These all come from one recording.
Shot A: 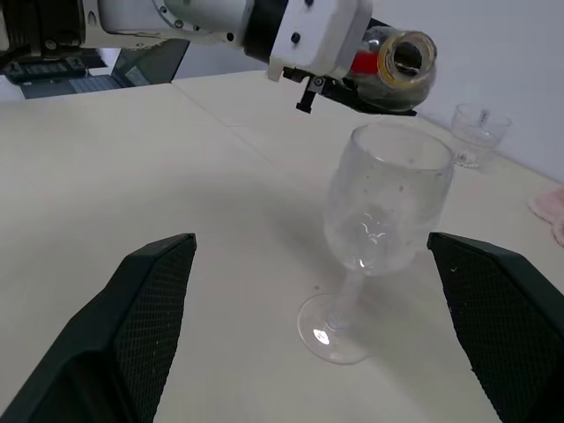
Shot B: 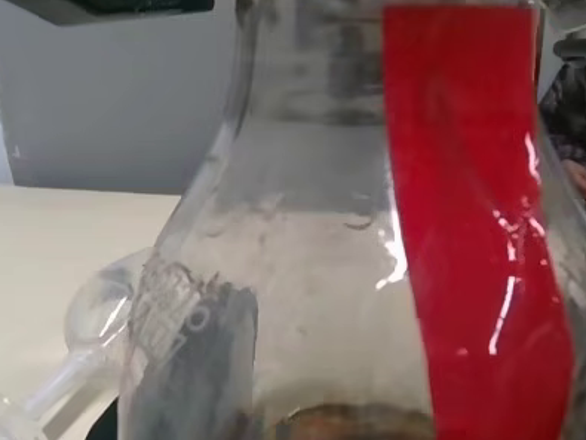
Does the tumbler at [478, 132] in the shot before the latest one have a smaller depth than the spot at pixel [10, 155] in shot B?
yep
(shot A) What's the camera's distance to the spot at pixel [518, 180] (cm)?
57.1
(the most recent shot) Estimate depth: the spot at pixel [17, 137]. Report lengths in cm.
84.2
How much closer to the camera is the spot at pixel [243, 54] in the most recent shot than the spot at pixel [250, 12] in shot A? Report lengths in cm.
15.5
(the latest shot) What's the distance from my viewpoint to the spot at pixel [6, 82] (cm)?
82.0
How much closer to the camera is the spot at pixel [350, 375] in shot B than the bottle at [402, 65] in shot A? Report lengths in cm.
14.1
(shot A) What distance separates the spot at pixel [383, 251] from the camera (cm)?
21.5
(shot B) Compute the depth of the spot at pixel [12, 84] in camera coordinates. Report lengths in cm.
81.8
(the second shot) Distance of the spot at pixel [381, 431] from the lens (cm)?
6.2
